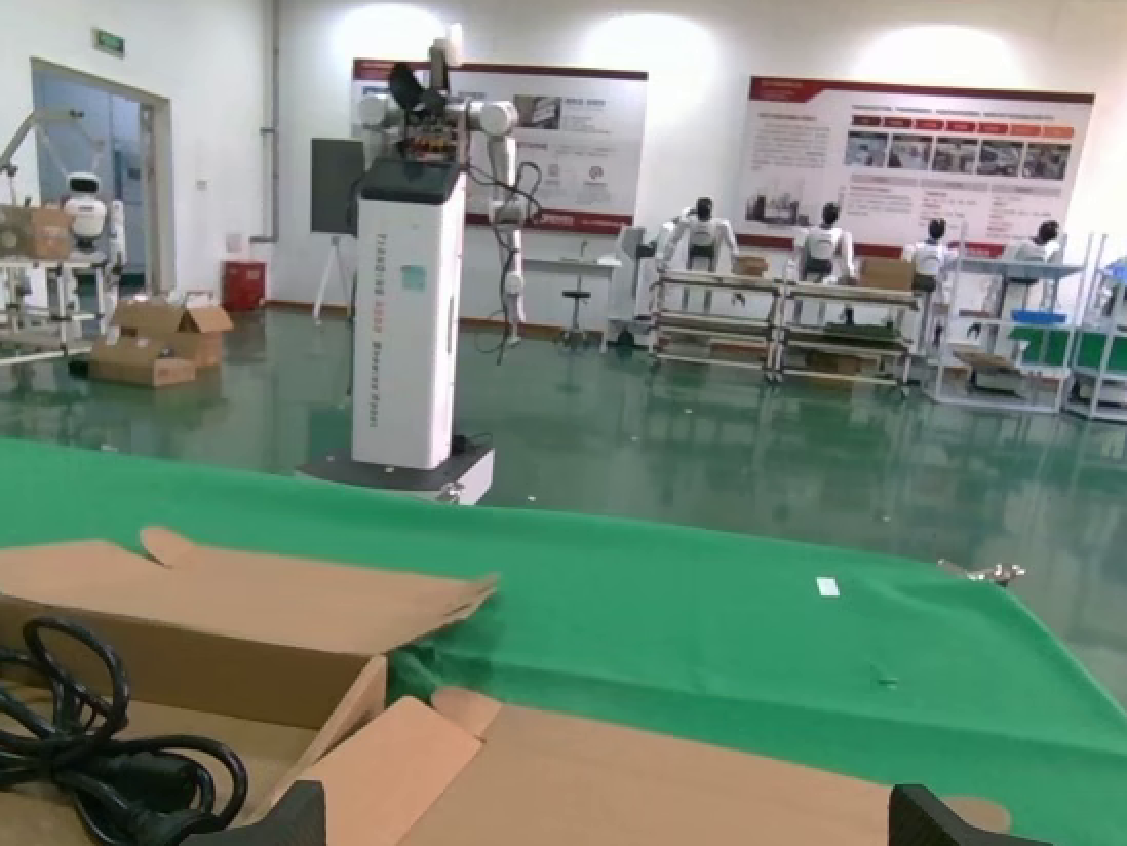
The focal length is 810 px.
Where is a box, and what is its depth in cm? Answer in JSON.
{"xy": [881, 274], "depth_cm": 591.8}
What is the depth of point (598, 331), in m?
6.719
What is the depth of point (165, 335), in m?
4.937
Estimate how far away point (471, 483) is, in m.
2.763
